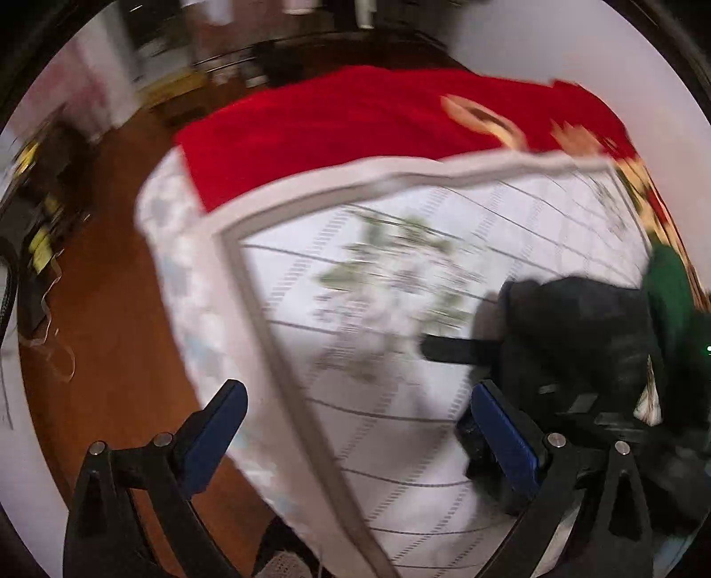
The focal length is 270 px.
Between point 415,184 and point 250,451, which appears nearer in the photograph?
point 250,451

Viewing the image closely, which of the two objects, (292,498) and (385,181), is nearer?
(292,498)

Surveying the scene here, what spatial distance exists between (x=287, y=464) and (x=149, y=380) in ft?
2.216

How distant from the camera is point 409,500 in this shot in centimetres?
18.1

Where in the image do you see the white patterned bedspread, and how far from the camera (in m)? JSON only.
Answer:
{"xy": [400, 311], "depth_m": 0.215}

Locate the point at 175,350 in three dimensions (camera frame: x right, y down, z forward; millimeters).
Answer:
(-489, 128, 631)

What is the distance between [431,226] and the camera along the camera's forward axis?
0.771 ft

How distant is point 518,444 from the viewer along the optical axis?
0.207 feet

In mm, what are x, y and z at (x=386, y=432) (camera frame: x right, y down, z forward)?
(27, 100, 195)

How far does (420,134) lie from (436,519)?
1.297 feet

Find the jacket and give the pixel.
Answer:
(587, 329)

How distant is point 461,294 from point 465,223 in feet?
0.241

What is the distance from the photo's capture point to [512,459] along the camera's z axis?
65 mm

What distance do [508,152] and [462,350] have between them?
0.913 feet

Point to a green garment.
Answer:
(671, 293)

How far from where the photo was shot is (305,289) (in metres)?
0.216

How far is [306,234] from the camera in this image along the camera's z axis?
22.7cm

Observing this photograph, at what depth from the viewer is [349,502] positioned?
0.178 metres

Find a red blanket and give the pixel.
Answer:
[356,115]

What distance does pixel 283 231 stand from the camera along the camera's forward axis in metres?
0.225

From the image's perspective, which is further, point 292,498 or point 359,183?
point 359,183
